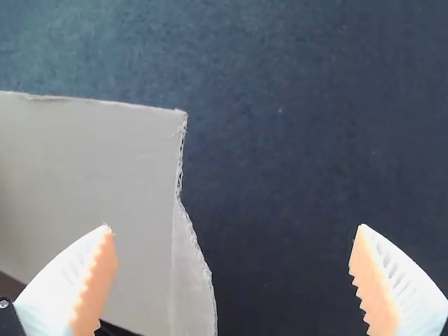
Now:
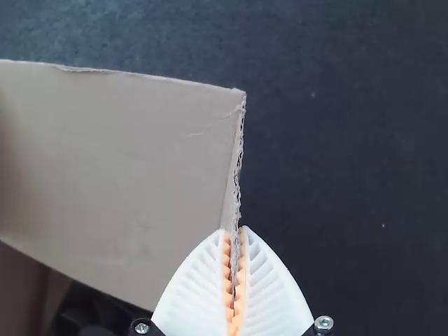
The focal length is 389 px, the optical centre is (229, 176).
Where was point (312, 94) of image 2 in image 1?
[280, 108]
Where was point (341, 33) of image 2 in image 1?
[309, 44]
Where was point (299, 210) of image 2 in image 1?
[269, 222]
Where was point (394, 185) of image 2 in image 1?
[364, 194]
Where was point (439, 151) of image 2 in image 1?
[412, 157]
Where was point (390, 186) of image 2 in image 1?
[360, 195]
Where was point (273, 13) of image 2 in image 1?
[241, 27]
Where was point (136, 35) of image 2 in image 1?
[110, 56]
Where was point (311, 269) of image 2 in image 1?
[282, 279]
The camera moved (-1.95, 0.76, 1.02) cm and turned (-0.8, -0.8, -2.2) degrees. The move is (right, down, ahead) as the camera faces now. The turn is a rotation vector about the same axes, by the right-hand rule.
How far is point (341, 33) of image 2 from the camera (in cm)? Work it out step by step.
Match in image 1: (309, 44)
Lens distortion: too large to triangulate
Depth ~ 32.6 cm
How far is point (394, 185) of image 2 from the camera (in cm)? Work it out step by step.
Match in image 1: (364, 194)
Lens distortion: too large to triangulate
Depth ~ 28.8 cm
